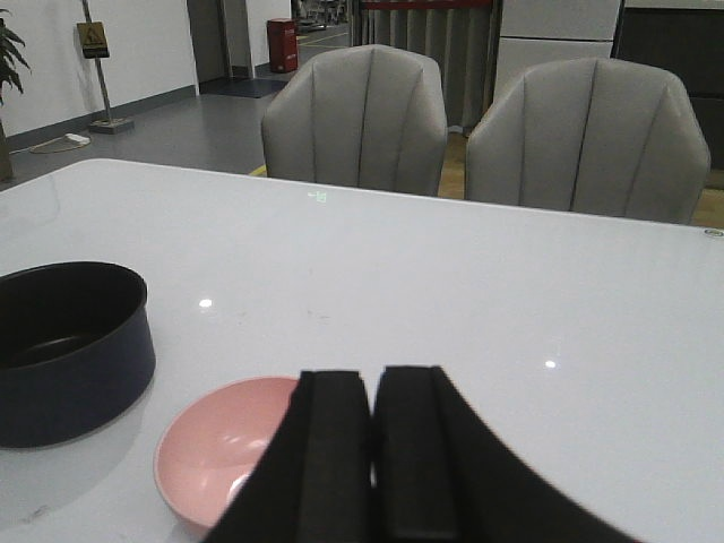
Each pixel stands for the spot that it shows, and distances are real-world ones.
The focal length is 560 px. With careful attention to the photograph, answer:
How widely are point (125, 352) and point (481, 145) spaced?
936 mm

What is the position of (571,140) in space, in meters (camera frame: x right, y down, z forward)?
(0.474, -0.262, 1.247)

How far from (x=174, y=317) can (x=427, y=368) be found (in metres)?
0.551

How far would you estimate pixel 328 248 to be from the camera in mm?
768

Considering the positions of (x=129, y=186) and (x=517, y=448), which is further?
(x=129, y=186)

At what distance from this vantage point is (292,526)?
7.3cm

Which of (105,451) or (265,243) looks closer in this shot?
(105,451)

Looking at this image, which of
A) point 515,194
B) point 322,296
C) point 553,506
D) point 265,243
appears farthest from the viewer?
point 515,194

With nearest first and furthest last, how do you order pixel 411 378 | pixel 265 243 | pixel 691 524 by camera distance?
pixel 411 378
pixel 691 524
pixel 265 243

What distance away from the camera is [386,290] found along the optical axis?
0.669 meters

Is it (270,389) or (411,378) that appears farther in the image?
(270,389)

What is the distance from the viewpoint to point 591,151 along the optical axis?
4.048 feet

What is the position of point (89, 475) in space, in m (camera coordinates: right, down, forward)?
(-0.204, 0.165, 0.427)

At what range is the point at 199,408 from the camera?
41.1 centimetres

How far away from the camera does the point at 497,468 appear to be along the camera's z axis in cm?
8.2

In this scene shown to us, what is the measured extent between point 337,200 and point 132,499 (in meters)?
0.595

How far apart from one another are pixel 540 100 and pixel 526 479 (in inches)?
50.31

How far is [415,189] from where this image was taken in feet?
4.387

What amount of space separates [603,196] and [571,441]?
35.56 inches

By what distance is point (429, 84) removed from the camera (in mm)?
1328

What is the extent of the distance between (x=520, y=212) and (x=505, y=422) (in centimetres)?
46.8

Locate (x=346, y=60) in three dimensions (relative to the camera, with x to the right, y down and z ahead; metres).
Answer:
(-0.031, -0.502, 1.418)

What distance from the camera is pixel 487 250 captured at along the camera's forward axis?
2.492 ft
